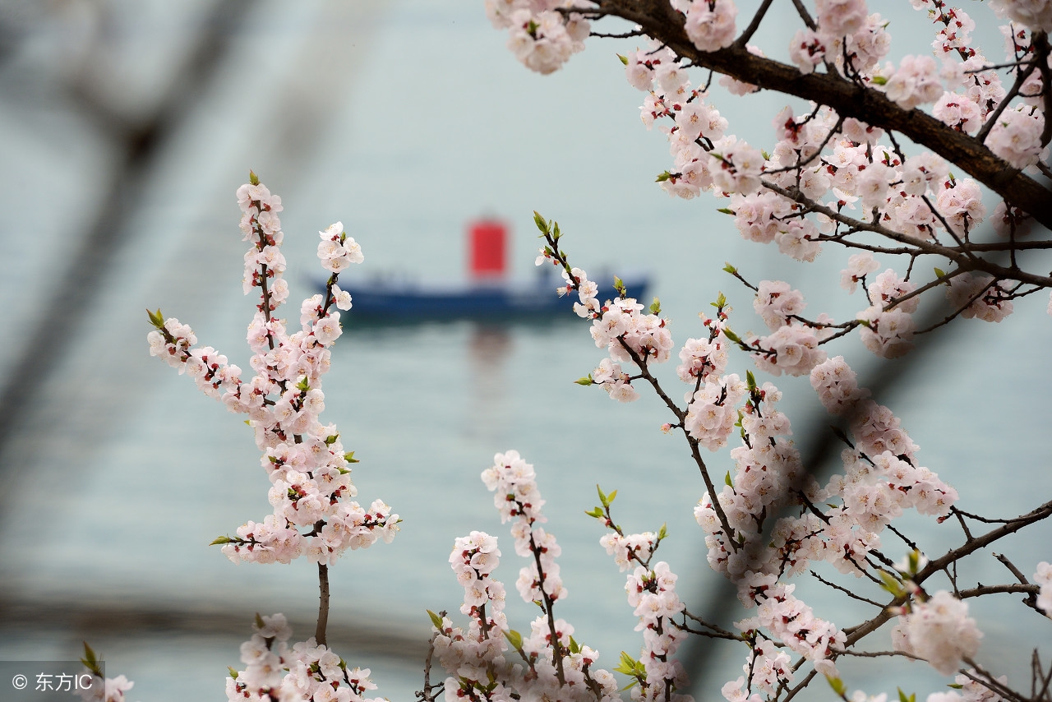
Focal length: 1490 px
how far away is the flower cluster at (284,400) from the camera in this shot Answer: 1.556 m
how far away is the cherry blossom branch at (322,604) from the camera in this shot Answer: 1.411 m
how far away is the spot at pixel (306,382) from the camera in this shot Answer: 1.550 m
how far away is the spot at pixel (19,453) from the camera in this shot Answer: 0.710 m
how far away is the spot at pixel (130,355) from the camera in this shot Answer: 0.702 m
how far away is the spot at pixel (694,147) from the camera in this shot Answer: 1.464 m
